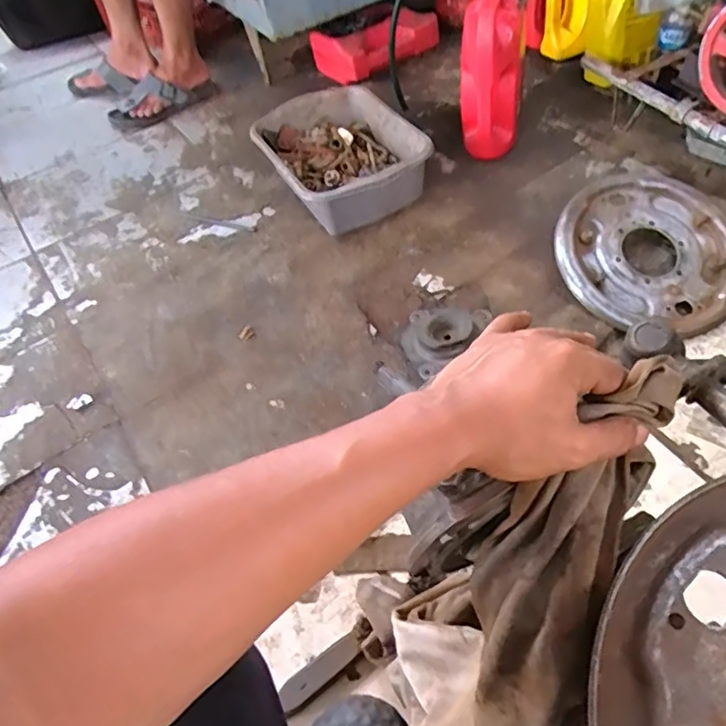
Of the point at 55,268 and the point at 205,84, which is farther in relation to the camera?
the point at 205,84

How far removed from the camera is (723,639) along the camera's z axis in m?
0.296

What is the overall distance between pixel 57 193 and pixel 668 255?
3.832 feet

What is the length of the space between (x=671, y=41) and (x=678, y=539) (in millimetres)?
1040

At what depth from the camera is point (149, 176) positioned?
1.199 metres

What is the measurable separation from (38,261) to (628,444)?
1089 mm

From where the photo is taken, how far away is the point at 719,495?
341mm

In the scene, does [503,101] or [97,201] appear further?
[97,201]

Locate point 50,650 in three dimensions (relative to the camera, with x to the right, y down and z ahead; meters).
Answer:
(-0.108, 0.100, 0.215)

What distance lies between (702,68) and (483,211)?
0.411 metres

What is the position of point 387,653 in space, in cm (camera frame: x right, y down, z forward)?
(2.8, 30.7, 62.0)

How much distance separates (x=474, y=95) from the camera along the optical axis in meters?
1.001

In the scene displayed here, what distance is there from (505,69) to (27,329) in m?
0.914

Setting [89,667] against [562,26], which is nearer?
[89,667]

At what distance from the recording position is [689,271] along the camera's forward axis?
0.865 metres

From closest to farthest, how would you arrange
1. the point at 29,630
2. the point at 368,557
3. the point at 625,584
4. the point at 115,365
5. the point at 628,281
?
the point at 29,630 → the point at 625,584 → the point at 368,557 → the point at 628,281 → the point at 115,365

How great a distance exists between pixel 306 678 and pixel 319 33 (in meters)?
1.165

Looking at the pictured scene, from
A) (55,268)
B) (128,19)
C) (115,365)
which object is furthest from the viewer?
(128,19)

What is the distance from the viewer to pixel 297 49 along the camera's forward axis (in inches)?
50.16

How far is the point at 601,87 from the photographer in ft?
3.799

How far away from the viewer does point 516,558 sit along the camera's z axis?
0.365 meters

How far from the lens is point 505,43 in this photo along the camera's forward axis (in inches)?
36.63

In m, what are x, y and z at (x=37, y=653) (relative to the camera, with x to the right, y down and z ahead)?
(-0.111, 0.100, 0.213)
